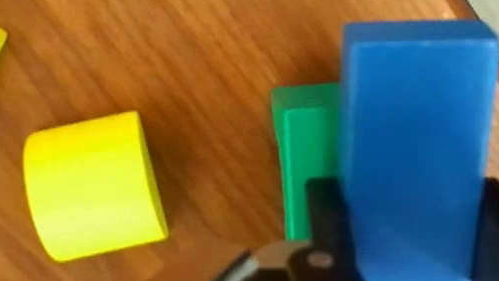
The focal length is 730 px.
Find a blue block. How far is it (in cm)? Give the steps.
Position in the image: (419, 114)
Opposite edges: (344, 196), (480, 204)
Size in the image = √((480 - 344)² + (204 - 196)²) = 136 px
Physical size ≈ 3.0 cm
Distance = focal length · physical size / size in the image = 730 · 3.0 / 136 = 16.1 cm
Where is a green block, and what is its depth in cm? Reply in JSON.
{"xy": [306, 158], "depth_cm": 17.3}
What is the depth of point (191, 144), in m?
0.213
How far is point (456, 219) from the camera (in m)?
0.161
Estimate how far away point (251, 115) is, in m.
0.213
